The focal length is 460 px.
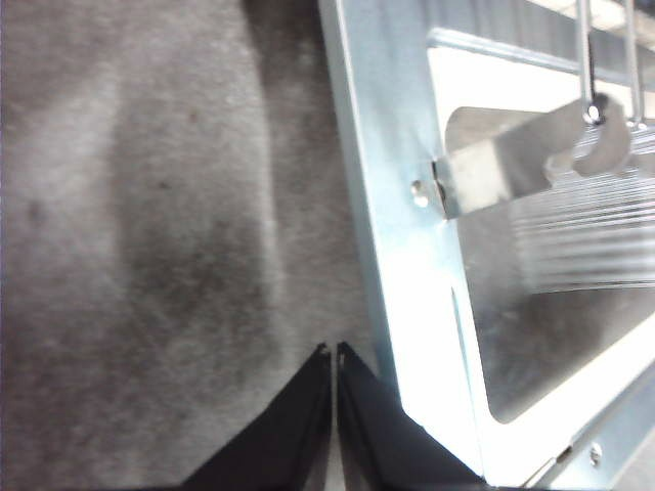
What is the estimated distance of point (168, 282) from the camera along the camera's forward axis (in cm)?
11.5

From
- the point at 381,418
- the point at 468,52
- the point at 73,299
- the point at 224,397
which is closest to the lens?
the point at 381,418

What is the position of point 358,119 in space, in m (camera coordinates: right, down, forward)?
(0.005, -0.028, 0.101)

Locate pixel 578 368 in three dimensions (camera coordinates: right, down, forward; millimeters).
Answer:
(90, 46, 174)

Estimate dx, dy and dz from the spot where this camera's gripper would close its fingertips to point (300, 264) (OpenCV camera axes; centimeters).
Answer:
(-1.0, -2.1, 0.8)

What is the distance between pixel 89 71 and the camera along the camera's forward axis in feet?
0.35

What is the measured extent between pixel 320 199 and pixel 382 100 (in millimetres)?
48

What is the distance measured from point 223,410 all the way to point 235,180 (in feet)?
0.20

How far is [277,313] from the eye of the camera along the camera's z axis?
13.5cm

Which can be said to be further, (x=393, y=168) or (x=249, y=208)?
(x=249, y=208)

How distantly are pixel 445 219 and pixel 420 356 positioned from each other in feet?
0.11

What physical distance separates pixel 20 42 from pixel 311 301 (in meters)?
0.10

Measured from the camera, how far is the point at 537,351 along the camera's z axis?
17.8 cm

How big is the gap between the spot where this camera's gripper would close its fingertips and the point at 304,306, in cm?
1.5

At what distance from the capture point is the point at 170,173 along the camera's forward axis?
0.12m

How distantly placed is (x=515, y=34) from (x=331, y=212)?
91mm

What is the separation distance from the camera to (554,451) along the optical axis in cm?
14.9

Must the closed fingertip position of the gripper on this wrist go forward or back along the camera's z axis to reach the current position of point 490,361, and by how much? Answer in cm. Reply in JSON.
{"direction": "forward", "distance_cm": 3.2}

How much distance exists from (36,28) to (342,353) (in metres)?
0.10

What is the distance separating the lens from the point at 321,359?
106mm

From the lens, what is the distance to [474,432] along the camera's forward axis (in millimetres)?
116

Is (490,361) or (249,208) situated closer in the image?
(249,208)

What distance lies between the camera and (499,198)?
114 millimetres

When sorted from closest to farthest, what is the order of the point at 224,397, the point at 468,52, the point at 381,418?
the point at 381,418 → the point at 224,397 → the point at 468,52

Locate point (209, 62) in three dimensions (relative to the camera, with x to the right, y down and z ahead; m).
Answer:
(-0.034, -0.049, 0.126)

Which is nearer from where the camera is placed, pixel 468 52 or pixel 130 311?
pixel 130 311

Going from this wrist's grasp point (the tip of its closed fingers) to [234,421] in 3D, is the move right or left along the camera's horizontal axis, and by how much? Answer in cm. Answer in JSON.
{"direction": "left", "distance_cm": 2.7}
